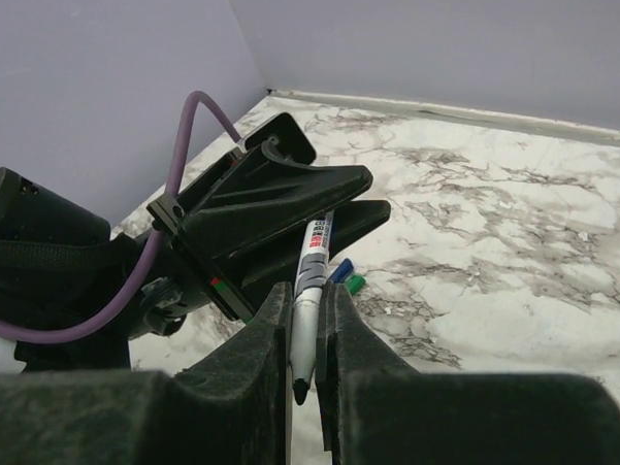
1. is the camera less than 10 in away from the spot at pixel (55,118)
nope
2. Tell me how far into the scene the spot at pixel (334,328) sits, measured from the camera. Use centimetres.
10 cm from the camera.
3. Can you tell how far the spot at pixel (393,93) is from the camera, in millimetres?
It's about 710 mm away.
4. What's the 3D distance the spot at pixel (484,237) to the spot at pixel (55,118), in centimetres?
Approximately 59 cm.
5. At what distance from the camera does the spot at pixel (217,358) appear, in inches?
About 3 in.
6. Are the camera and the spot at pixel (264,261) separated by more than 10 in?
nope
